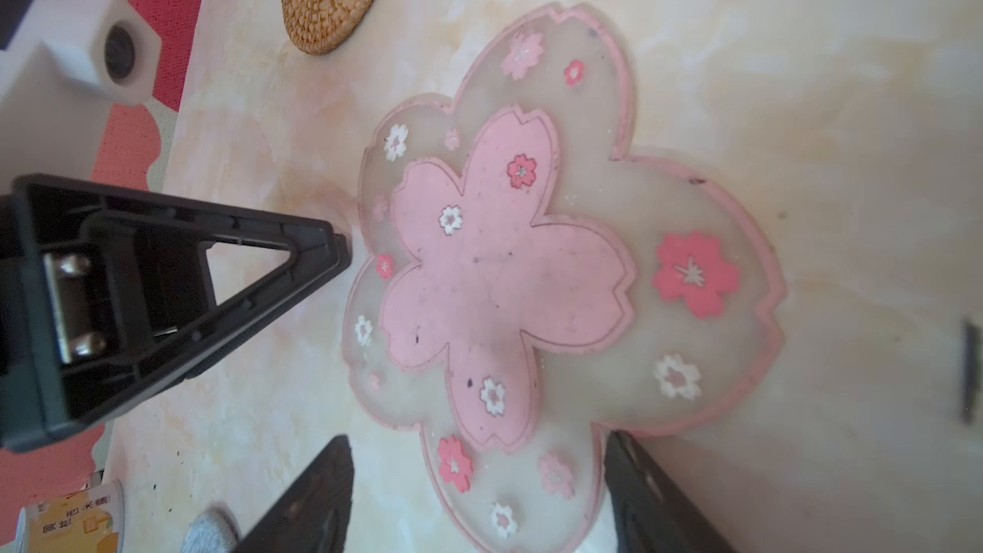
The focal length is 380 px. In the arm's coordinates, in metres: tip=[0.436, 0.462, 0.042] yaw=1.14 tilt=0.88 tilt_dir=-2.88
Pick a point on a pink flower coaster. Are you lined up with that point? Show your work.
Pink flower coaster: pixel (566, 293)
Going straight down, the gripper lands at: (525, 438)
Offset right in the picture ≈ 0.016 m
Offset up in the picture ≈ 0.040 m
Picture right, in the arm's axes = (cos(yaw), sin(yaw)) = (cos(1.14), sin(1.14)) = (0.418, 0.909)
Picture up, in the arm's axes = (-sin(yaw), cos(yaw)) = (-0.909, 0.418)
Move = offset right · picture right + offset up · picture up = 0.016 · (0.418, 0.909) + 0.040 · (-0.909, 0.418) = (-0.030, 0.031) m
Target = tip + move = (0.436, 0.462) + (-0.030, 0.031) = (0.406, 0.493) m
Distance to move = √((-0.030)² + 0.031²) = 0.043 m
Lined up (within 0.02 m)? 0.043 ≥ 0.02, so no
